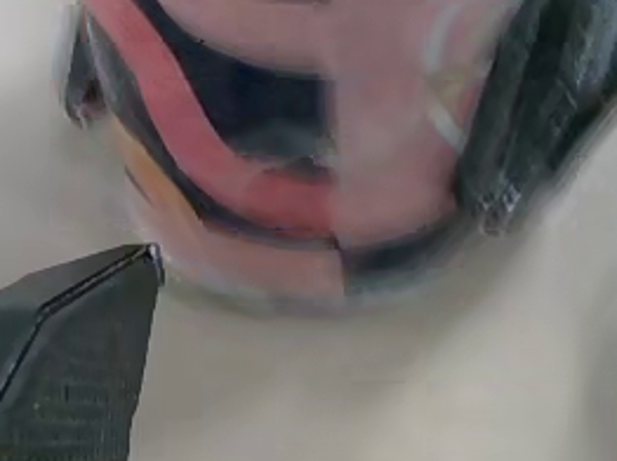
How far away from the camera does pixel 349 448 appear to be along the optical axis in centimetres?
11.0

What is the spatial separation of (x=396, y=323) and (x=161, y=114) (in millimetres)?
42

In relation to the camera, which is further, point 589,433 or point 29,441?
point 589,433

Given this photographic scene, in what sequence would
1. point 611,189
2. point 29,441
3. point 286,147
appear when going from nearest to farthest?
point 29,441 < point 286,147 < point 611,189

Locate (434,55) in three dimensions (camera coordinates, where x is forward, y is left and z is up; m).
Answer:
(0.098, -0.014, 0.019)

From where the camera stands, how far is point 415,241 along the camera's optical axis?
0.399 ft

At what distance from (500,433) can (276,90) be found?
1.90 inches

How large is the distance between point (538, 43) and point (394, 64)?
2.5 cm

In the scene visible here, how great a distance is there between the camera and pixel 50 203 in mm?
149

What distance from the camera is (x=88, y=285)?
90 mm

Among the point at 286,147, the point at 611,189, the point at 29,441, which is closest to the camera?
the point at 29,441

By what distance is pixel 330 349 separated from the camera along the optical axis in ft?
0.400

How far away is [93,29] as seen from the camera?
0.106 meters

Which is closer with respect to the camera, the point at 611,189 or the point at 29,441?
the point at 29,441

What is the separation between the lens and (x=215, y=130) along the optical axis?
0.104 metres

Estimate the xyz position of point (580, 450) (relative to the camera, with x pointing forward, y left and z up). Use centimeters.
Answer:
(10.7, -3.2, -2.6)

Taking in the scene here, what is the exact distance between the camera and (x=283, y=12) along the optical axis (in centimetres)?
9.0

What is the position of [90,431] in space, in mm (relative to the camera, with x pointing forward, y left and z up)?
(87, 19, -18)

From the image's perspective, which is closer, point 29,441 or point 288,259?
point 29,441

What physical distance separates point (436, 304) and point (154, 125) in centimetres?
4.5

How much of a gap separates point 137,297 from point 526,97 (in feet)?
0.167

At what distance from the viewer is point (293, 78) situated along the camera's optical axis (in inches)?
3.79
